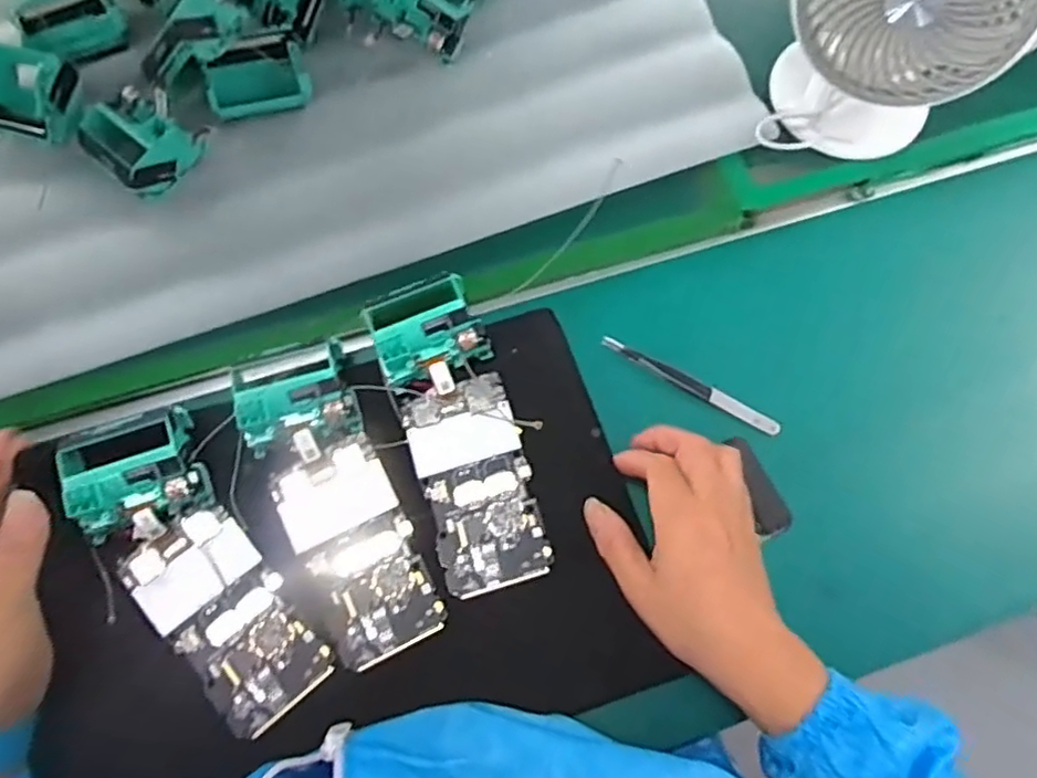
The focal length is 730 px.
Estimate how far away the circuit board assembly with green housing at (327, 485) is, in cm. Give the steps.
Opposite edges: (274, 357), (394, 656)
Actual size across the line of sight ~ 19.1 cm
Size in pixels = sqrt((394 - 274)**2 + (656 - 357)**2) = 322 px
Distance from the camera = focal length * actual size / size in pixels = 730 * 19.1 / 322 = 43.3 cm
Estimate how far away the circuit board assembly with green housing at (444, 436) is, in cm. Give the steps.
Opposite edges: (414, 283), (507, 586)
Actual size across the line of sight ~ 19.4 cm
Size in pixels = sqrt((507 - 414)**2 + (586 - 283)**2) = 317 px
Distance from the camera = focal length * actual size / size in pixels = 730 * 19.4 / 317 = 44.7 cm
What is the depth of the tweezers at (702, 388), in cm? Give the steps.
Opposite edges: (602, 337), (780, 432)
Actual size across the line of sight ~ 13.5 cm
Size in pixels = sqrt((780 - 602)**2 + (432 - 337)**2) = 202 px
Distance from the camera = focal length * actual size / size in pixels = 730 * 13.5 / 202 = 48.8 cm
